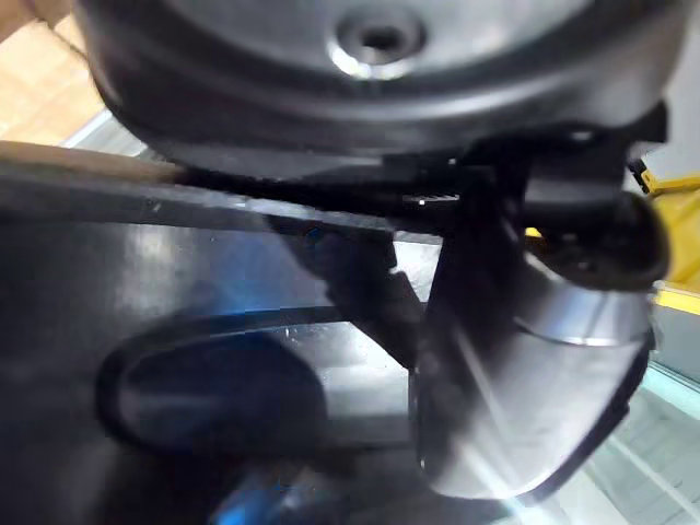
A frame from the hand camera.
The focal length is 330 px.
Q1. Okay, how far behind the surface at (292,240) does the surface at (109,454) sit in cm?
A1. 4 cm

Q2. Guess how far the surface at (216,352) is from the lens. [cm]
A2. 13 cm

Q3. please estimate depth for the surface at (71,221)
[cm]
A3. 10 cm

Q4. Say whether the surface at (235,269) is located less than 5 cm from the camera that shot this. (yes/no)
A4. No

Q5. How much distance separates the camera from the surface at (117,263) in cm?
A5. 11 cm

